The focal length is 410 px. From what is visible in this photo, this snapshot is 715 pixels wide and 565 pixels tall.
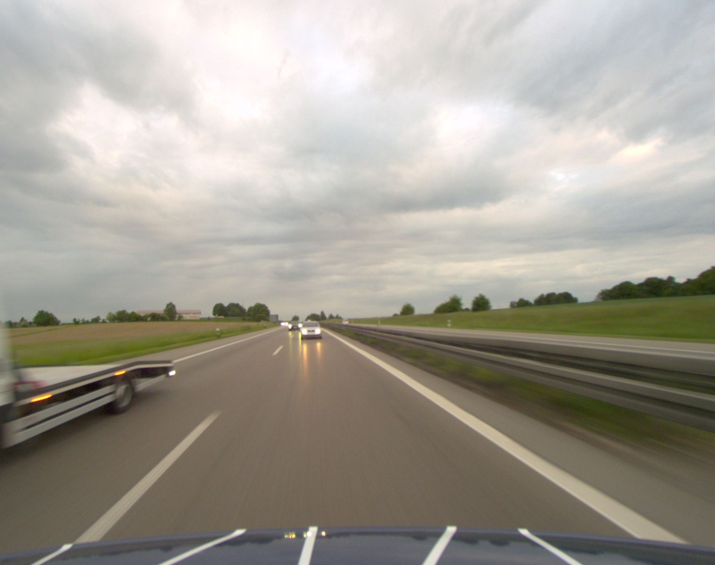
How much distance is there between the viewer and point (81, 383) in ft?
19.3

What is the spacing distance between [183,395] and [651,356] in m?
17.4

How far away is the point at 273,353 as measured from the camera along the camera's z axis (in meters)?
19.4

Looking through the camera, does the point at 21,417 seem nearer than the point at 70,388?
Yes

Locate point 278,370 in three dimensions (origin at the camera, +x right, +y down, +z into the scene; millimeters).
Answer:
(-2653, 2865, 12932)

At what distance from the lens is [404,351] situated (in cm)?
1771

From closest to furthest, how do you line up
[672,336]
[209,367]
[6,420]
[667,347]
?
[6,420], [209,367], [667,347], [672,336]

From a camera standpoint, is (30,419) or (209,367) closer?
(30,419)

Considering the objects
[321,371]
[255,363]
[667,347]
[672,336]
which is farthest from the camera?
[672,336]

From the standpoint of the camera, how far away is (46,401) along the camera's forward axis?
15.2ft

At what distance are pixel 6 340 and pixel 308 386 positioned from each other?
6.72 metres

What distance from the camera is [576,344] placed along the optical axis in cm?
2316

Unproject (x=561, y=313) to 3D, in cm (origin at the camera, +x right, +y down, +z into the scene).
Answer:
(2031, 338, 4394)

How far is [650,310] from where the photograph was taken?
33.8 m

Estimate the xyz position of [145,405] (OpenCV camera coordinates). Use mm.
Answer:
(-4404, 2510, 7809)

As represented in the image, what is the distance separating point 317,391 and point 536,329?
3500 cm

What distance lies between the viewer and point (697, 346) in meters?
20.3

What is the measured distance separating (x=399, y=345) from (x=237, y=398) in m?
9.22

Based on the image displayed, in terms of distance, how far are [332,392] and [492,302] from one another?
7284cm

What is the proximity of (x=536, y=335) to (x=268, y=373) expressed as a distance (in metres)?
25.2

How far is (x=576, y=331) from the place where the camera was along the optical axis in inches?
1336

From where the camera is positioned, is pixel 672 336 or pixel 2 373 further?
pixel 672 336

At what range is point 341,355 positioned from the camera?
17.5 meters
